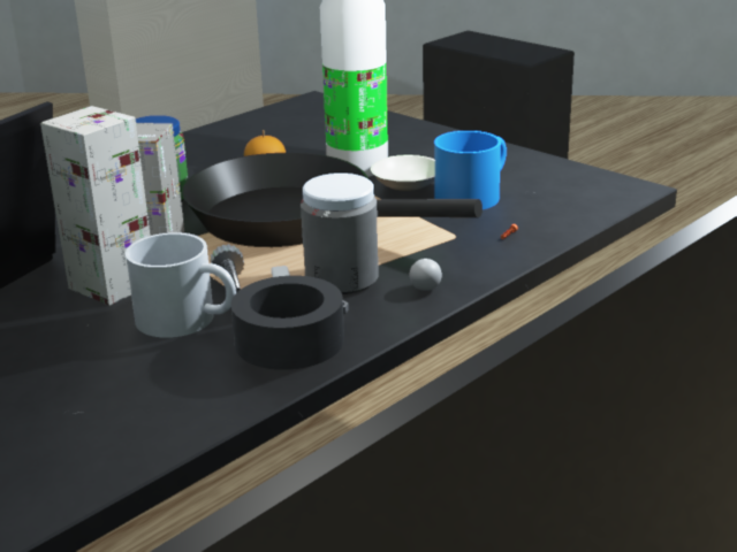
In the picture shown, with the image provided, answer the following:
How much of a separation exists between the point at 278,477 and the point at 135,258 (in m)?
0.58

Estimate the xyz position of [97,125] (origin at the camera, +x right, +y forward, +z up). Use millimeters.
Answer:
(-285, 1134, 158)

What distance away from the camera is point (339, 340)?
109.3 centimetres

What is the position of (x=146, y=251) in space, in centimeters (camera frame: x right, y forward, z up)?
(-23.9, 116.5, 2.7)

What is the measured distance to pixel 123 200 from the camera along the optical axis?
117.6cm

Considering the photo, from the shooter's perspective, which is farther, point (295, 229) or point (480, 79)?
point (480, 79)

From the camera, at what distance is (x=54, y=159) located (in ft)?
3.80

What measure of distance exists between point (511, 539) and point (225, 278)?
0.44 m

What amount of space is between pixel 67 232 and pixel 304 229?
0.26m

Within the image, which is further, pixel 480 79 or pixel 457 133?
pixel 480 79

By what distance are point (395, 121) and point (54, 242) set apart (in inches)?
25.55

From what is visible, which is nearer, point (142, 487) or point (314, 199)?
point (142, 487)

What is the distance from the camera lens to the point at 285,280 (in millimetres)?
1138

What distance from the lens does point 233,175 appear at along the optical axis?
4.833 ft

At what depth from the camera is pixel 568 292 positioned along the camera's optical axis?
266.7cm

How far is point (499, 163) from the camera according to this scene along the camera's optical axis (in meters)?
1.41

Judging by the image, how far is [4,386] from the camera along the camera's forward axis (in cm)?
105.3

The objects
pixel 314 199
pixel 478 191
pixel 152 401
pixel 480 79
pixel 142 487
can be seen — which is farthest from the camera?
pixel 480 79

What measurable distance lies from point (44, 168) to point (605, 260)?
1.87 metres

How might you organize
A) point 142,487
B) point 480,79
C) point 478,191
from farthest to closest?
point 480,79
point 478,191
point 142,487

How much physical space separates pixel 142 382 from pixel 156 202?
270 millimetres

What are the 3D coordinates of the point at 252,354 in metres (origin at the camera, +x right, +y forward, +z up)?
(-0.115, 1.072, -0.078)

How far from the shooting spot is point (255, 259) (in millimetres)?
1295
